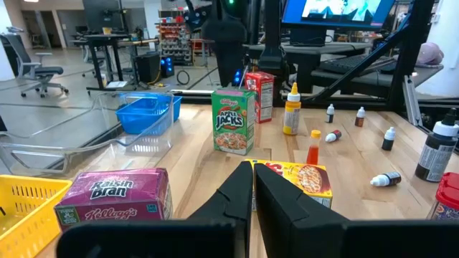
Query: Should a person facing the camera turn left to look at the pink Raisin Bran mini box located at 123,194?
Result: No.
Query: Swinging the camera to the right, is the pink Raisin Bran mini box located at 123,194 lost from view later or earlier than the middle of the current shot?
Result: Earlier.
